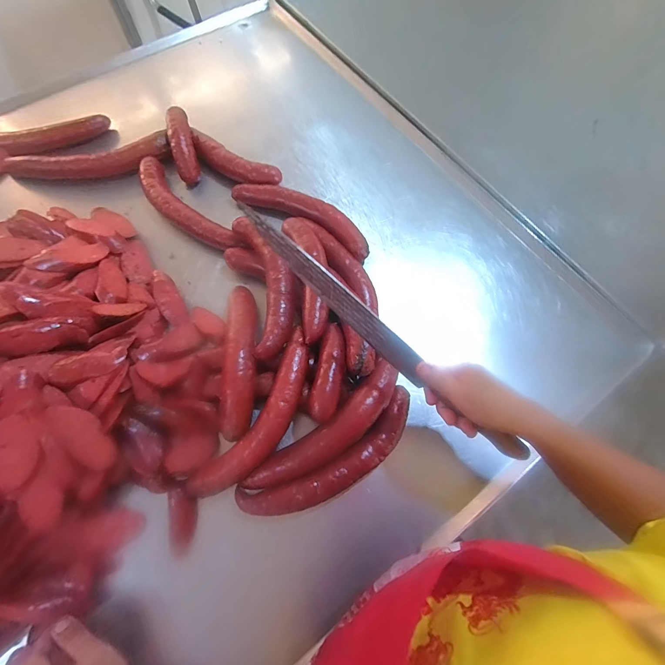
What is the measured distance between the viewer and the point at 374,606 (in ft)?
0.747

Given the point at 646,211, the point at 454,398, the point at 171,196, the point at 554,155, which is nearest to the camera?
the point at 454,398

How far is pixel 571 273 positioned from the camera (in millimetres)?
551

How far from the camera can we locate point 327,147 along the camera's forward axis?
0.651m

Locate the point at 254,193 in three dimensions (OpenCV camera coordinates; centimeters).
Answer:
(-13.4, -24.0, 57.2)

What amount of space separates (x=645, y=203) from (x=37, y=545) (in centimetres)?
141.7

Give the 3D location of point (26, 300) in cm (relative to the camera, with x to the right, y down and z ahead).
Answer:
(-36.7, -3.8, 39.7)

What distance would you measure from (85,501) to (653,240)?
56.65 inches

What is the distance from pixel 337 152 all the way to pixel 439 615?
69.1 cm

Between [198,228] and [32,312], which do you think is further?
[198,228]

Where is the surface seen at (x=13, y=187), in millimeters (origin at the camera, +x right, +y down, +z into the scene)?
(-588, -268, 610)

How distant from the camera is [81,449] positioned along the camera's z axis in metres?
0.364

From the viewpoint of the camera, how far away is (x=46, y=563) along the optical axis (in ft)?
1.203

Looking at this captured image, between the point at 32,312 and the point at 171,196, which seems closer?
the point at 32,312

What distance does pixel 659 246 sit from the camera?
3.192ft

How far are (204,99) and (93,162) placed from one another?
0.264m

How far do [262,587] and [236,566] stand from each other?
4.8cm

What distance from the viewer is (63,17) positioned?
1409 millimetres

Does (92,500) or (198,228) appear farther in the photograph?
(198,228)

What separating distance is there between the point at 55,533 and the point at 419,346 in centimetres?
63.1

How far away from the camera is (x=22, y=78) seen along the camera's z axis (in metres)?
1.489

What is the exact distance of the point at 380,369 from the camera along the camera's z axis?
43.8cm

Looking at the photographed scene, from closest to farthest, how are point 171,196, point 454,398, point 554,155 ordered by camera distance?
1. point 454,398
2. point 171,196
3. point 554,155
